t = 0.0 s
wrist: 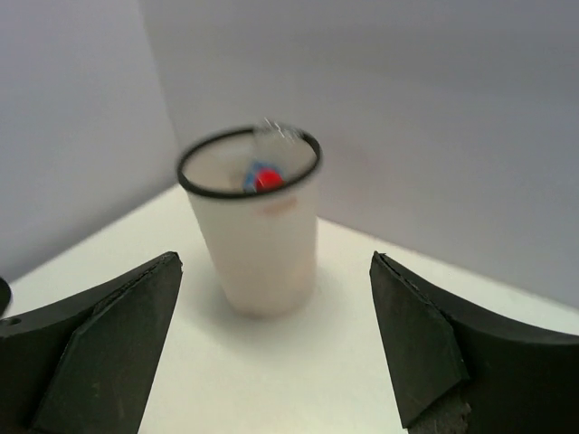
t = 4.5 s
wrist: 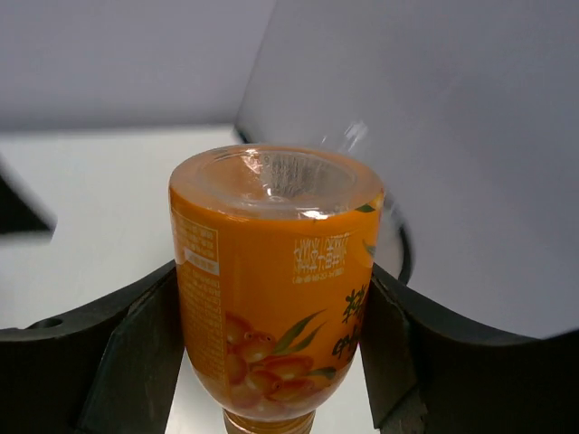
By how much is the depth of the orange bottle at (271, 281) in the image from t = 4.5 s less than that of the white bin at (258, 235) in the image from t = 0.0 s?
36.8 centimetres.
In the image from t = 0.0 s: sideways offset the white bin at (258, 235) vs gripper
3.5 centimetres to the left.
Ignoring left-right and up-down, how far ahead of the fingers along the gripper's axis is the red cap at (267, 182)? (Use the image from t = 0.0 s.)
Approximately 22.4 centimetres.
